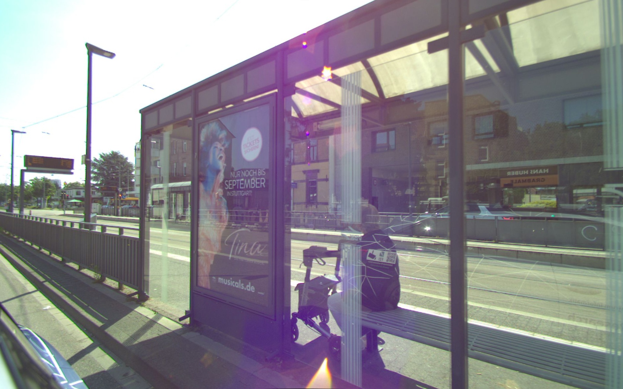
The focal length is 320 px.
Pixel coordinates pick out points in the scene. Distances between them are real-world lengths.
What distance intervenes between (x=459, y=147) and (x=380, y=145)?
20.0 inches

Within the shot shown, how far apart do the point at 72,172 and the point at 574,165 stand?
24.6 metres

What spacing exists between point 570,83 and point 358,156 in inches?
84.7

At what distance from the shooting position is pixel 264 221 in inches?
780

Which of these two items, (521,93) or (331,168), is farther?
(521,93)

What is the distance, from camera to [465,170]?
5.48 feet

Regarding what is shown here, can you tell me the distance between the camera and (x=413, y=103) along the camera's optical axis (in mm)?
3830

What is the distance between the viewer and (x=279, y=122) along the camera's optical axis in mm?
2667

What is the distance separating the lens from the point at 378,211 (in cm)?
258

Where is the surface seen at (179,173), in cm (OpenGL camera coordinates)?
(-1871, 286, -4778)

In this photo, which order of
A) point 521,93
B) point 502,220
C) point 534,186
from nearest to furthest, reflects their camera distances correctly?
1. point 521,93
2. point 502,220
3. point 534,186

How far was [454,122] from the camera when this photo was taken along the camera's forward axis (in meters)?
1.78

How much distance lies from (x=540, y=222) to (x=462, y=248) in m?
2.95

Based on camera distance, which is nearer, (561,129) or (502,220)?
(502,220)

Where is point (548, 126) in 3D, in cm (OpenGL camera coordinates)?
(1362, 364, -1822)

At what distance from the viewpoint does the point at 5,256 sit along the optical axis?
8.58 meters

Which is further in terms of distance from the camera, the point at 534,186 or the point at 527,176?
the point at 534,186

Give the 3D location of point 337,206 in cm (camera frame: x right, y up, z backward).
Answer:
(24, -10, -250)

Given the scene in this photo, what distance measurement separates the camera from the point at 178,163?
4813 cm

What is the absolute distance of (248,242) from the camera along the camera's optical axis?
13.7 meters

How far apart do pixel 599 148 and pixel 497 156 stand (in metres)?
4.68

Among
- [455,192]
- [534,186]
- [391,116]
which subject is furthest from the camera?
[534,186]

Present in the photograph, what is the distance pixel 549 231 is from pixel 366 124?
1123 centimetres
